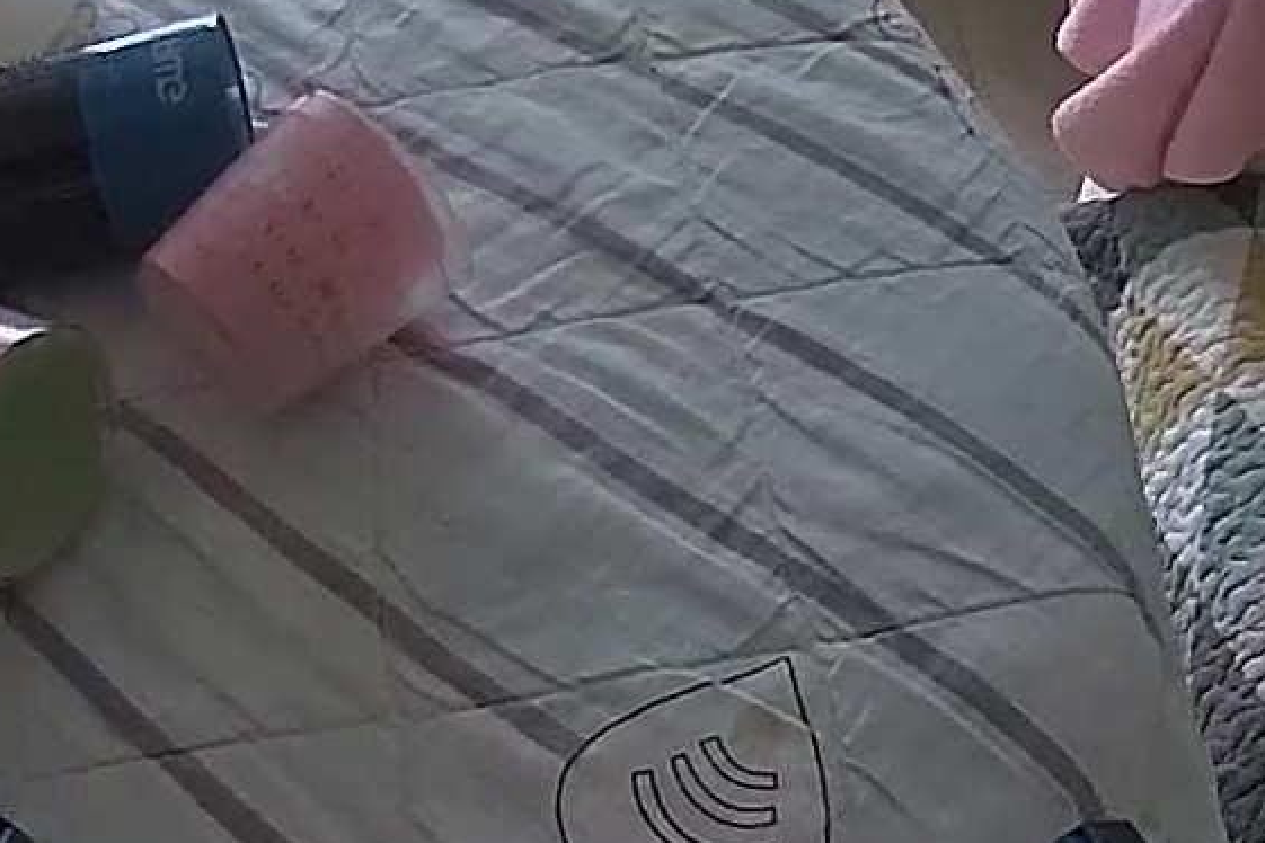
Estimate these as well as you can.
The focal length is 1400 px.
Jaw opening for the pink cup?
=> About 7.3 cm, judging by the image.
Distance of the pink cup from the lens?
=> Approximately 34.0 cm.
